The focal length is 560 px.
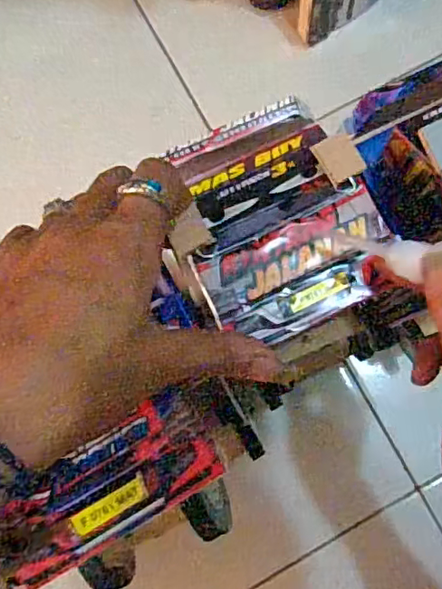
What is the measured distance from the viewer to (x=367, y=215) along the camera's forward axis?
0.28 metres

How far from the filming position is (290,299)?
270mm

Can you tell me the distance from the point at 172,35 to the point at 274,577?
609 mm

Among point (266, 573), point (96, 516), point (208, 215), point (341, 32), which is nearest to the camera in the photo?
point (96, 516)

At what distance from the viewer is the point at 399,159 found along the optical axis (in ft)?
1.04

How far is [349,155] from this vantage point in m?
0.28

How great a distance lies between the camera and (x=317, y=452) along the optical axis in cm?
57.8

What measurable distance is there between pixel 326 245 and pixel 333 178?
0.115ft

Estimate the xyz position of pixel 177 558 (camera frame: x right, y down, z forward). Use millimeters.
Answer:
(-41, 259, 579)

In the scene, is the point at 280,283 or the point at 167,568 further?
the point at 167,568

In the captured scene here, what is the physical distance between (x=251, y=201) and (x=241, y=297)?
54 mm

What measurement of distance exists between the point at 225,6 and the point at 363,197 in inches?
19.00

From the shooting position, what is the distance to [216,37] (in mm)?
646

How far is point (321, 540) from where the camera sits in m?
0.57

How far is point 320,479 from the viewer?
1.889 ft

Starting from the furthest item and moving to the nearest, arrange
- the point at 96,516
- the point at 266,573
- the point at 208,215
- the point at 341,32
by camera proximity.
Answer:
the point at 341,32 > the point at 266,573 > the point at 208,215 > the point at 96,516

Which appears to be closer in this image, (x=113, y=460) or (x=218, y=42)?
(x=113, y=460)

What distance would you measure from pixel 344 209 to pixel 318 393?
336 millimetres

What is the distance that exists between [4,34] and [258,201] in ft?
1.84

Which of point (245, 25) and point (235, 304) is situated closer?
point (235, 304)

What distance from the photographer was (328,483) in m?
0.57

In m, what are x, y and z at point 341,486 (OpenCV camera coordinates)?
(0.124, 0.193, 0.571)

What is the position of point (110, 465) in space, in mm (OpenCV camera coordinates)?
(-50, 79, 272)
